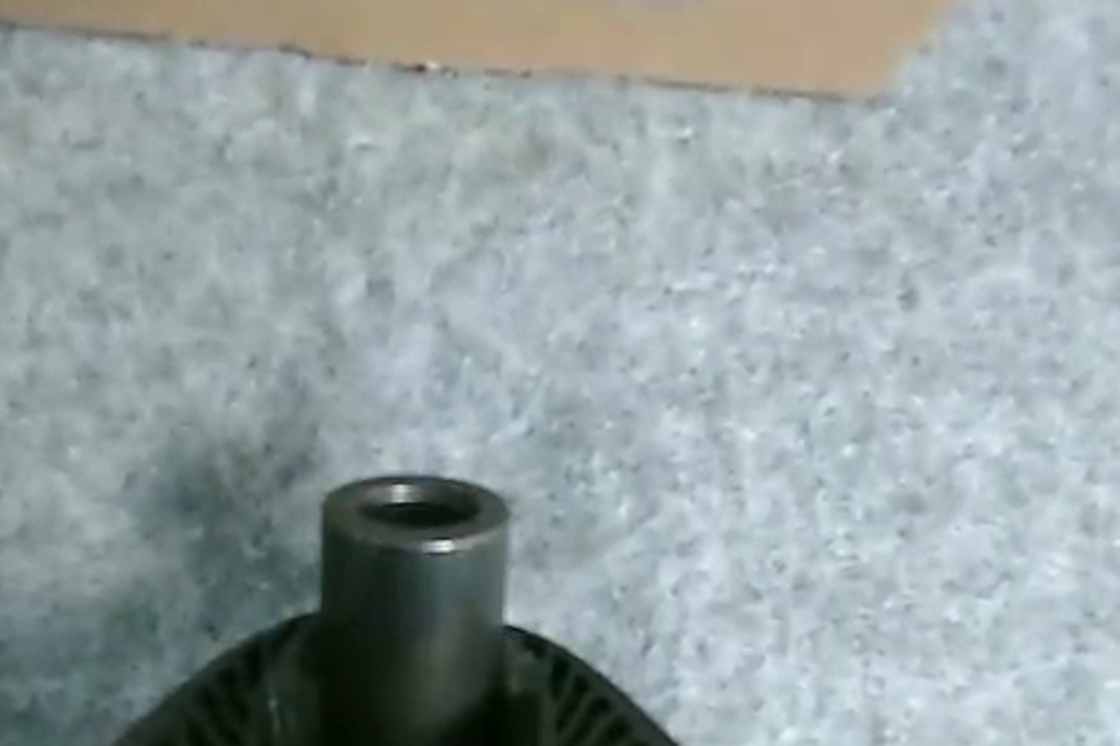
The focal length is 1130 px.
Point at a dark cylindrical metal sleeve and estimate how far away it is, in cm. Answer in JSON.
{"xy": [405, 641], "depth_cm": 10.6}
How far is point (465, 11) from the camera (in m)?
0.149
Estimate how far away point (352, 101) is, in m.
0.159
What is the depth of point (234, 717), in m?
0.105
